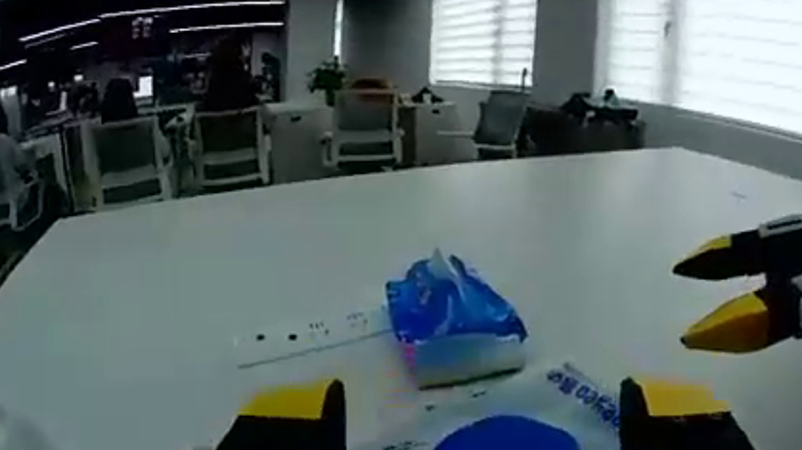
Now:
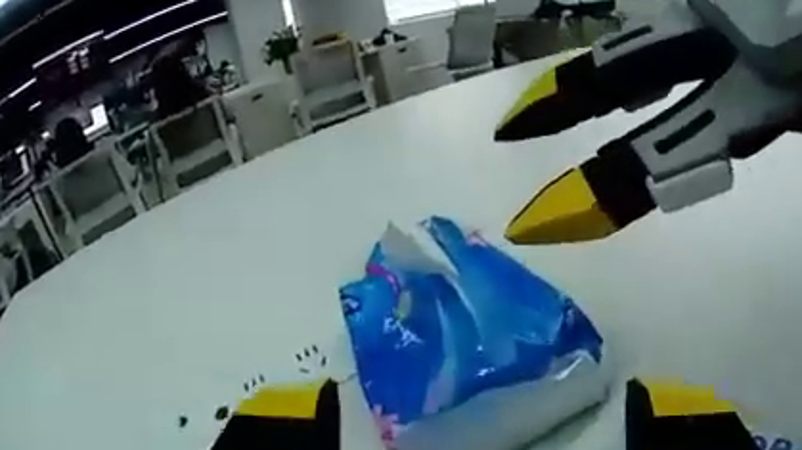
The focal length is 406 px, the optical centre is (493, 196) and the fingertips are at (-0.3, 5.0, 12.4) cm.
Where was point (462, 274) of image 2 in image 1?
[463, 285]
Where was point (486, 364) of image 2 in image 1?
[466, 323]
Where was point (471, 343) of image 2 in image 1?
[461, 313]
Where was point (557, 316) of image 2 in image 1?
[505, 314]
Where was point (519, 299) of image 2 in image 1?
[488, 302]
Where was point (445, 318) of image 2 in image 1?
[450, 300]
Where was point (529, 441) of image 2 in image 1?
[478, 376]
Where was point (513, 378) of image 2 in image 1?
[480, 329]
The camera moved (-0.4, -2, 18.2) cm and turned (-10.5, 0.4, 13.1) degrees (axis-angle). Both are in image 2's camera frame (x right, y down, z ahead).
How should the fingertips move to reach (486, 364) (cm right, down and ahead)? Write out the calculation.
Same point in image 1: (466, 323)
Lens distortion: small
Corrected for the turn = (466, 323) rotated by (10.5, -0.4, -13.1) degrees = (484, 249)
Parallax in y = 249 − 364 = -115 px
Pixels from centre = 249 − 196 = 53 px
Depth = (focal length × move down − pixels from centre × move ahead) ÷ parallax = (406 × (-2) − 53 × 18.2) ÷ (-115) = (-812 − 964.6) ÷ (-115) = -1776.6 ÷ (-115) = 15.4 cm
Right of the camera ≈ -0.3 cm
Down from the camera ≈ 6.8 cm
From the fingertips = (right, down, depth) − fingertips = (-0.3, 6.8, 15.4) − (-0.3, 5.0, 12.4) = (0.0, 1.8, 3.0) cm
Would closing now pinch that exact spot? no
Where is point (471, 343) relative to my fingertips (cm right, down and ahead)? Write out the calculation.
Same point in image 1: (461, 313)
Lens distortion: small
Corrected for the turn = (461, 313) rotated by (10.5, -0.4, -13.1) degrees = (477, 241)
Parallax in y = 241 − 343 = -102 px
Pixels from centre = 241 − 196 = 45 px
Depth = (focal length × move down − pixels from centre × move ahead) ÷ parallax = (406 × (-2) − 45 × 18.2) ÷ (-102) = (-812 − 819) ÷ (-102) = -1631 ÷ (-102) = 16.0 cm
Right of the camera ≈ -0.9 cm
Down from the camera ≈ 6.1 cm
From the fingertips = (right, down, depth) − fingertips = (-0.9, 6.1, 16.0) − (-0.3, 5.0, 12.4) = (-0.6, 1.1, 3.6) cm
Would closing now pinch that exact spot? no
